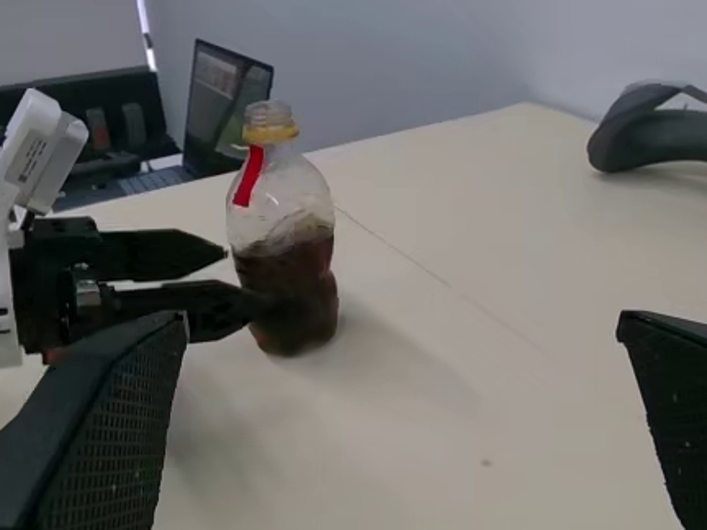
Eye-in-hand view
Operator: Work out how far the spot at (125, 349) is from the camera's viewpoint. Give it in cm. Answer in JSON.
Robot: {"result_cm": 7.8}
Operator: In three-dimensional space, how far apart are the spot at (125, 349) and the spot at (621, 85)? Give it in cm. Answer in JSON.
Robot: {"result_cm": 75.9}
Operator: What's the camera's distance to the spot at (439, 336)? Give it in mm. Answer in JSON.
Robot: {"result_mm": 411}
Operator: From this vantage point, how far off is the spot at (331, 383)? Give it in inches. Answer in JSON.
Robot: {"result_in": 14.7}
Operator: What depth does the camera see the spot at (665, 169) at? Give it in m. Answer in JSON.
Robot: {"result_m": 0.627}
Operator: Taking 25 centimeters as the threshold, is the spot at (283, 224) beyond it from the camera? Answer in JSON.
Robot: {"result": true}
